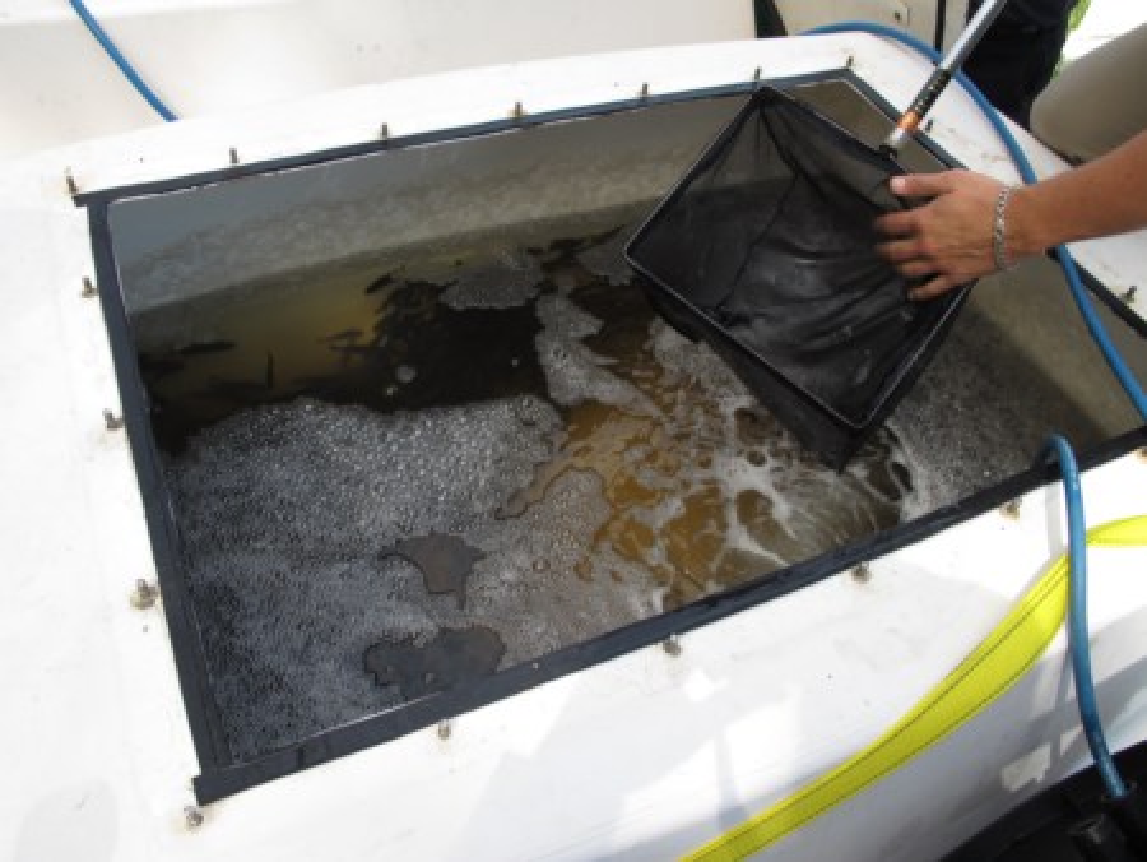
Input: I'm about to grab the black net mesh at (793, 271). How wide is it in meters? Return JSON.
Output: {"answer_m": 0.250}
